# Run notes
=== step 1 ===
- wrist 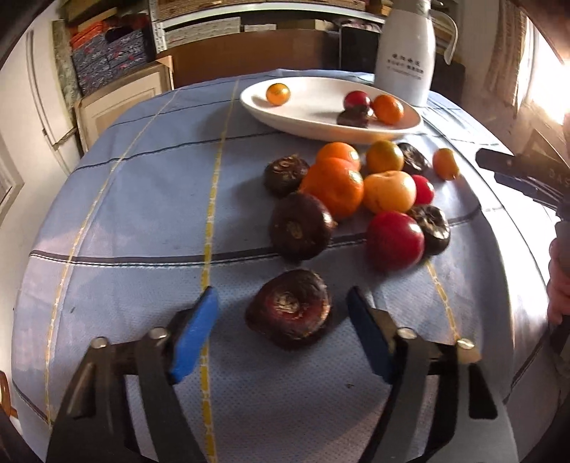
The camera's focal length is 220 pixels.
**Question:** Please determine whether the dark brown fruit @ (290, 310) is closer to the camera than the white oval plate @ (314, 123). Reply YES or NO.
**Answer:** YES.

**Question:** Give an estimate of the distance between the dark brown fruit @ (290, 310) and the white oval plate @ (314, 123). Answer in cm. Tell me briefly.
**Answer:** Around 16.4 centimeters.

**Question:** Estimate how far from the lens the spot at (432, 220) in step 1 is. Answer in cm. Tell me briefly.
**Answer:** Roughly 13.3 centimeters.

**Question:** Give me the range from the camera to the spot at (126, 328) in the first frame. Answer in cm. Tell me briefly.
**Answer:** It's 10.9 centimeters away.

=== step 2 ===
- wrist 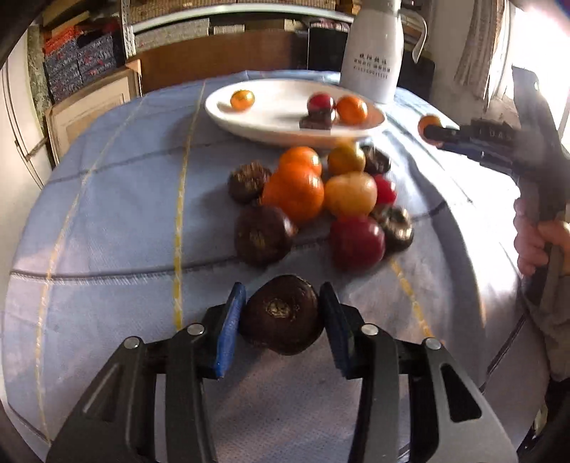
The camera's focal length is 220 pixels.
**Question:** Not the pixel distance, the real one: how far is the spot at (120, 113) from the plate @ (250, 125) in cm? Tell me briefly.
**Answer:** Best guess: 41.8 centimeters.

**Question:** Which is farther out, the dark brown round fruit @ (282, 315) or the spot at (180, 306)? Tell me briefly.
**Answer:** The spot at (180, 306), by depth.

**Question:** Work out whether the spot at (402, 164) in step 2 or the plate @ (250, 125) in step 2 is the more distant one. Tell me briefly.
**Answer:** That's the spot at (402, 164) in step 2.

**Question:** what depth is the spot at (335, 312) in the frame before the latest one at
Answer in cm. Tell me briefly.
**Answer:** Close to 11.9 centimeters.

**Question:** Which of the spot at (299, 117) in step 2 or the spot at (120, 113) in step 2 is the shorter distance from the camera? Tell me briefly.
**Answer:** The spot at (299, 117) in step 2 is nearer.

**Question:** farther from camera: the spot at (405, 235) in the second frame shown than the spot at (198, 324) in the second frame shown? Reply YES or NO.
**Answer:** YES.

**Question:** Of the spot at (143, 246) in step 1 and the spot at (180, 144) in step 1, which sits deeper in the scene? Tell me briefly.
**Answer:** The farther one is the spot at (180, 144) in step 1.

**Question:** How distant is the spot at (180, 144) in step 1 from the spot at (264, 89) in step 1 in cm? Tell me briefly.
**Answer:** Around 16.5 centimeters, point to point.

